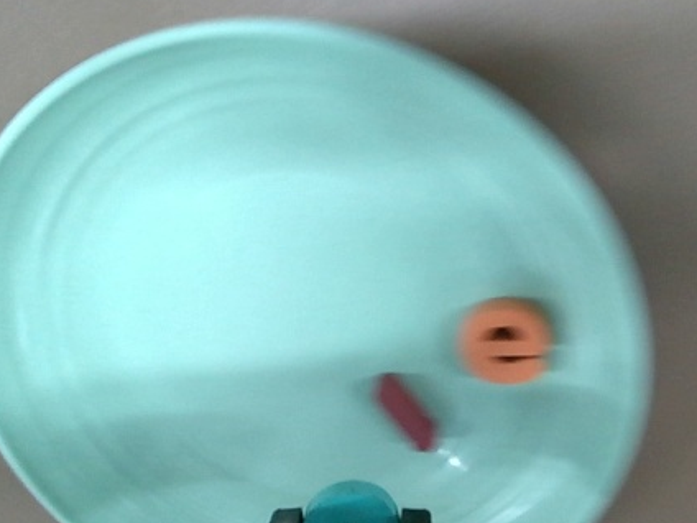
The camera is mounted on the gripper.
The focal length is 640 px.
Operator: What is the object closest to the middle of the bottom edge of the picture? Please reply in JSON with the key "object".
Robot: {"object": "a rounded teal tip with dark pieces on either side, probably part of the gripper"}
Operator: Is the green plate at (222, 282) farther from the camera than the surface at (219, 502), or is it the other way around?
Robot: The surface at (219, 502).
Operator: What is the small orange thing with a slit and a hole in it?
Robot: It looks like a small orange piece shaped like the letter "e".
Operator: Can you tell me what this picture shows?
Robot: A slightly blurry view from above of a light green plate on a greyish surface, holding an orange e-shaped piece and a small dark red block, with a teal gripper tip at the bottom edge.
